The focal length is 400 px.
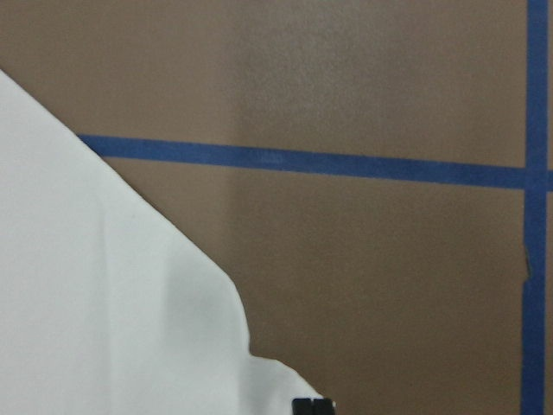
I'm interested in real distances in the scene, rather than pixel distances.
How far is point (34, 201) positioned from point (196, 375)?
0.11 m

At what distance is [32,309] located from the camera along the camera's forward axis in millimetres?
179

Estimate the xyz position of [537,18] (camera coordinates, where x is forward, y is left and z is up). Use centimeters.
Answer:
(18.8, -12.3, 8.9)

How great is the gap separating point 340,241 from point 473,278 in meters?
0.06

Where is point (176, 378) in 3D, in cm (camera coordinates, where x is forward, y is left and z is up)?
(17.2, 4.4, -7.4)

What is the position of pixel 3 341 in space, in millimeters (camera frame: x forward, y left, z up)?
(177, 122, -60)

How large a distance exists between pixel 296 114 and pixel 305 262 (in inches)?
2.70

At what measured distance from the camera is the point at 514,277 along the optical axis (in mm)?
173

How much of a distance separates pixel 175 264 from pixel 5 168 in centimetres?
9.4

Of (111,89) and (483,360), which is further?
(111,89)

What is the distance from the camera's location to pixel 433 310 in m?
0.17

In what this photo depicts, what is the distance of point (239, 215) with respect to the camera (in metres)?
0.18

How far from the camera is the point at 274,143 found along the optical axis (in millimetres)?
185

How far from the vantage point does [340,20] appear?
0.19 m

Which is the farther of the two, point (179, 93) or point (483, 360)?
point (179, 93)

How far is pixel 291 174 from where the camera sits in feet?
0.60

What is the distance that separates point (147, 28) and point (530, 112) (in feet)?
0.61

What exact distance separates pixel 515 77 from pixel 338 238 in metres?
0.11

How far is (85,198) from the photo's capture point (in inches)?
7.27

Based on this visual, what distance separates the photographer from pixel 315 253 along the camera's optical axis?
0.584 feet
